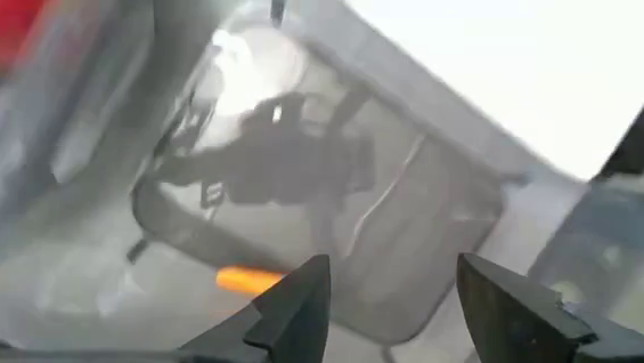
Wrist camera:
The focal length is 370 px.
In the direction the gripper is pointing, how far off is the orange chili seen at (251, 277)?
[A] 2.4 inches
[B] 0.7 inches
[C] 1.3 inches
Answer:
[A]
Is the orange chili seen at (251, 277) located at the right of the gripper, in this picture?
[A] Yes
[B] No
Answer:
[B]
